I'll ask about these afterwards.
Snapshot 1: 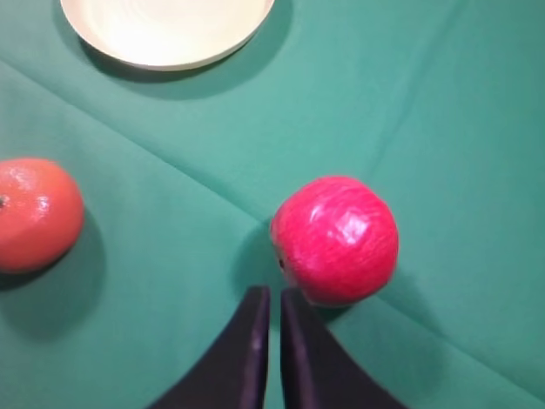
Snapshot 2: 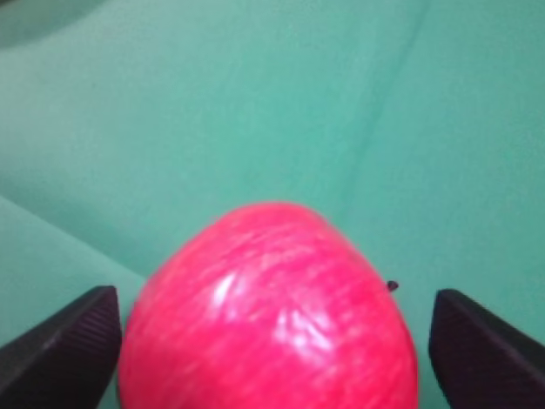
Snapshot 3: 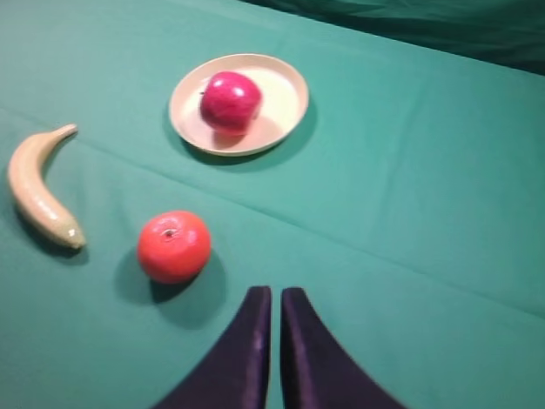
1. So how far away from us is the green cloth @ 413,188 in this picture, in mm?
Looks like 507 mm.
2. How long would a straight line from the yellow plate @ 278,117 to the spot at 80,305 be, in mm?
Roughly 327 mm.
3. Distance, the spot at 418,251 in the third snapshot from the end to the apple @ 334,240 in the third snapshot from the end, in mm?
About 98 mm.
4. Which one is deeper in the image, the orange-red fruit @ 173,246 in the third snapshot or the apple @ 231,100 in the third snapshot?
The apple lies farther out.
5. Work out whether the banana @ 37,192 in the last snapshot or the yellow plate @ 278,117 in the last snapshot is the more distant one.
Looks like the yellow plate.
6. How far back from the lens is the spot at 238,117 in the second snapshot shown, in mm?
Somewhere near 167 mm.
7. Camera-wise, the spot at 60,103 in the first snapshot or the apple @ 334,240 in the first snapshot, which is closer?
That would be the apple @ 334,240 in the first snapshot.
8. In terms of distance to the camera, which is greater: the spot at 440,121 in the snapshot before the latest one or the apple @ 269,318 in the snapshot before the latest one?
My answer is the spot at 440,121 in the snapshot before the latest one.
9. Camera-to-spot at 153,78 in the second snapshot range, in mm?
Its depth is about 171 mm.
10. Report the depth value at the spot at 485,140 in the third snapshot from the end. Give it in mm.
About 320 mm from the camera.
